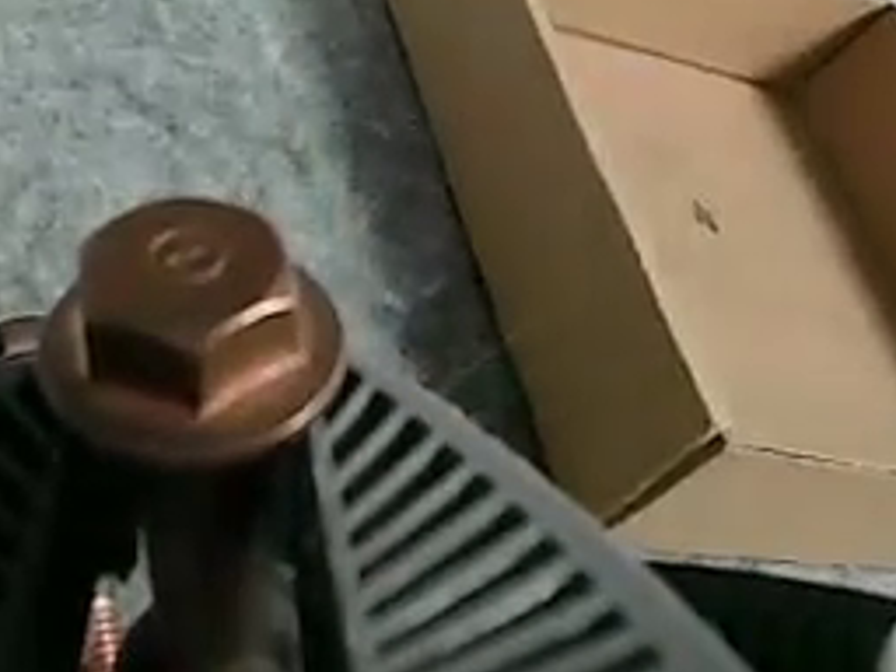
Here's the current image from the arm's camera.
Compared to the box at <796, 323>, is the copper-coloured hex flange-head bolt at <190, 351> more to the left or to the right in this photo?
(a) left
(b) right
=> a
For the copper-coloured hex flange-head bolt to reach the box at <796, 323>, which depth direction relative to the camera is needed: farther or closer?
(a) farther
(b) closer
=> a
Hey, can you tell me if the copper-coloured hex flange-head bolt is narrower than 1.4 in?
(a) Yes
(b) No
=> a
